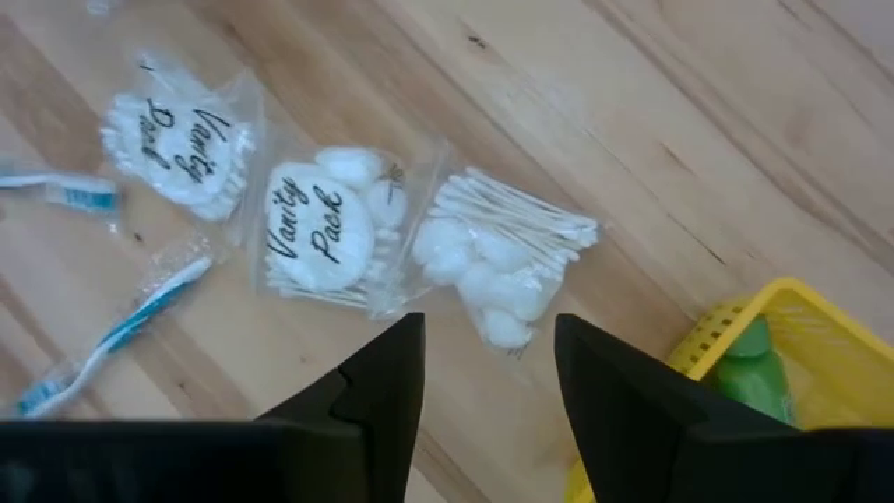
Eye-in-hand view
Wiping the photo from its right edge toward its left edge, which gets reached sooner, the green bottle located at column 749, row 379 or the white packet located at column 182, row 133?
the green bottle
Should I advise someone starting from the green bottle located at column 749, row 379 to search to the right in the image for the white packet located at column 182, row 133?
no
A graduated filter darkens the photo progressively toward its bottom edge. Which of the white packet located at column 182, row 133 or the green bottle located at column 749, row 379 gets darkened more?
the green bottle
